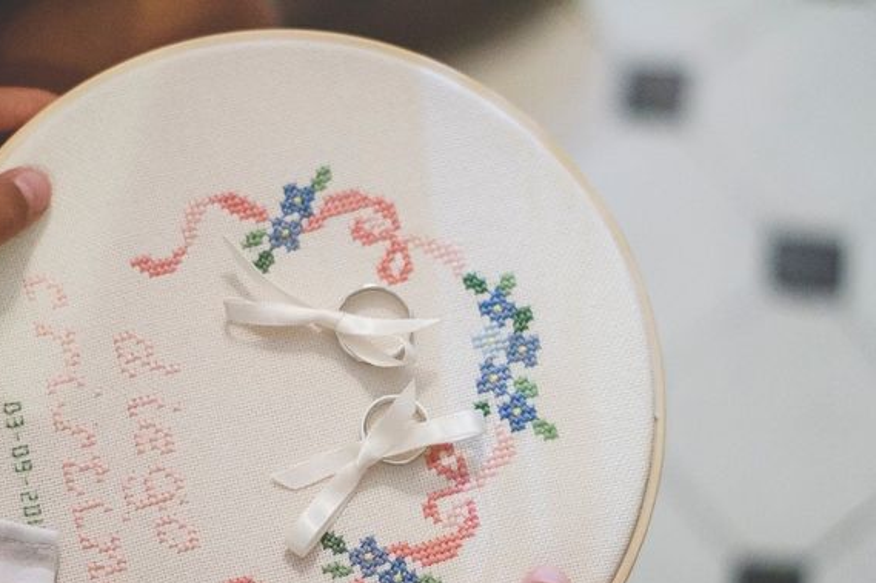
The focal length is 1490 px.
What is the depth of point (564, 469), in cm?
39.4
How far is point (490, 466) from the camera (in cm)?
39.4
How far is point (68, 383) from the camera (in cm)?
39.4
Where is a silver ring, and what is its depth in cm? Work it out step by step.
Location: (393, 300)
Edges: (353, 357), (391, 289)
Size in pixels = sqrt((391 - 353)**2 + (357 - 289)**2) = 78 px
Real size ~ 2.1 cm
Depth = focal length * real size / size in pixels = 1490 * 2.1 / 78 = 40.1 cm
